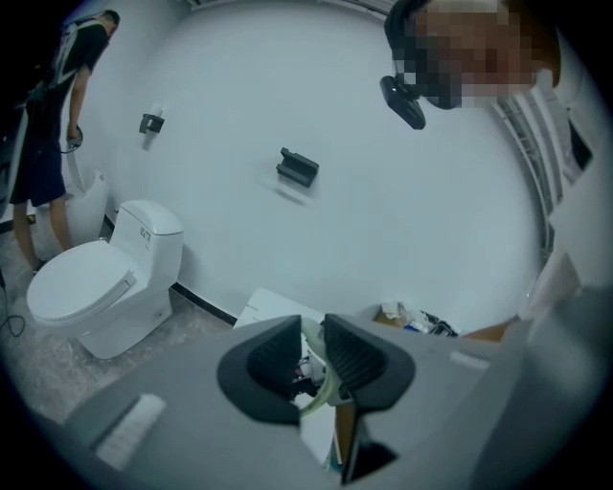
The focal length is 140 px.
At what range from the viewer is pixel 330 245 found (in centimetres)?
71.9

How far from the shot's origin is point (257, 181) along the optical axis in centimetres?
65.1

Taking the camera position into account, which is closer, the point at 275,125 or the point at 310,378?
the point at 310,378

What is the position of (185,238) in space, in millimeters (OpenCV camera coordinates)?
(-787, -38, 736)

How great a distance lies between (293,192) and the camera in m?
0.662

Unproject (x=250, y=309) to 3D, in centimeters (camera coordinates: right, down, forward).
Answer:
(-24.2, 26.1, 52.5)

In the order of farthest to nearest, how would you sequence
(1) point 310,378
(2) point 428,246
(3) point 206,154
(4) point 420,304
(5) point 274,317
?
(4) point 420,304 > (2) point 428,246 > (3) point 206,154 > (5) point 274,317 > (1) point 310,378

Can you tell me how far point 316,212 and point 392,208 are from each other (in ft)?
1.262

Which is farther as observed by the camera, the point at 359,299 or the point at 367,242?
the point at 359,299

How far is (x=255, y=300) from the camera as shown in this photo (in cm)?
58.4

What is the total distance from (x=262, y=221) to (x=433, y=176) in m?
0.951

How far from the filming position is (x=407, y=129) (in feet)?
1.801

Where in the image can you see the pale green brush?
(325, 388)

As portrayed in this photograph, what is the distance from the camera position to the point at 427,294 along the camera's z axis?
0.775 m

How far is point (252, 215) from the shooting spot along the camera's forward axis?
693 mm

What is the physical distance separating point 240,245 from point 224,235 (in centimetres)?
11.1

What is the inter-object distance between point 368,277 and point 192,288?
1167 millimetres

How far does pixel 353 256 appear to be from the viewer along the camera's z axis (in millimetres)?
730
